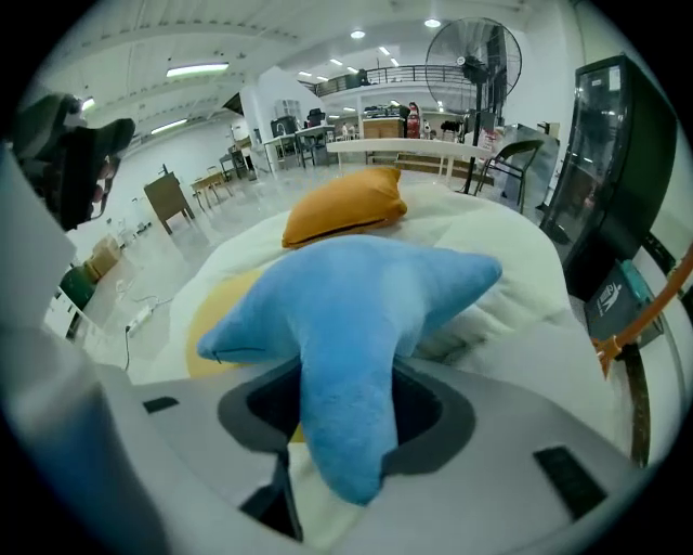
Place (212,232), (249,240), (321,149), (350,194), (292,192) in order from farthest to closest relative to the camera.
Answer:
(321,149) > (292,192) > (212,232) > (249,240) > (350,194)

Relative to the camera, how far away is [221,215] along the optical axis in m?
1.62

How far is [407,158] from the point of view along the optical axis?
84.62 inches

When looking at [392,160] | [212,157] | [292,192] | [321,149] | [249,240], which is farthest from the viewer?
[212,157]

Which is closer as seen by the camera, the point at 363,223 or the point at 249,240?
the point at 363,223

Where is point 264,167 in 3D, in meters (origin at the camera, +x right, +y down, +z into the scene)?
(-2.106, -2.814, 3.576)

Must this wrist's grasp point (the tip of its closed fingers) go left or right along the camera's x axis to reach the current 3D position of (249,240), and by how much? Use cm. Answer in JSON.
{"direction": "left", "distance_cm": 31.7}

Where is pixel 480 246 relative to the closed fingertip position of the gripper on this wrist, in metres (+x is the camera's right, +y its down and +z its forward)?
(0.219, -0.097, 0.106)

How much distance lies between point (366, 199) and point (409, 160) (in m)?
2.53

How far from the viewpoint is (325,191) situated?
0.40m

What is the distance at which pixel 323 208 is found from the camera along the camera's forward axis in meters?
0.38

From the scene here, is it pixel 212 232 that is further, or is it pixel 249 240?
pixel 212 232

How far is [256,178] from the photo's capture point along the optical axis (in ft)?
10.61

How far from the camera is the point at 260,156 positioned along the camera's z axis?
336.9 cm

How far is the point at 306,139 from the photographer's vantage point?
2933mm

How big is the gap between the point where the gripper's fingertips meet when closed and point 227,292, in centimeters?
36.9

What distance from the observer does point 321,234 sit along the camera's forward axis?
0.41m

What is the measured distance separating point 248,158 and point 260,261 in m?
4.70

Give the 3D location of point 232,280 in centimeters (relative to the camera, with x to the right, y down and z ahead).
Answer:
(-30.3, 1.4, 38.8)

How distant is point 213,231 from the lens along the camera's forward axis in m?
1.28

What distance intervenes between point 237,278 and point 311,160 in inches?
153.25

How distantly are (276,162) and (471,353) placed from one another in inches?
195.15

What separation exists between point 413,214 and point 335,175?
2.20 metres

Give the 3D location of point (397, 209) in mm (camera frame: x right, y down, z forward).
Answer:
(106, -131, 306)

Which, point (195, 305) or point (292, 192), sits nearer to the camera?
point (195, 305)

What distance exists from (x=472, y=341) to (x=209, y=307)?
0.50m
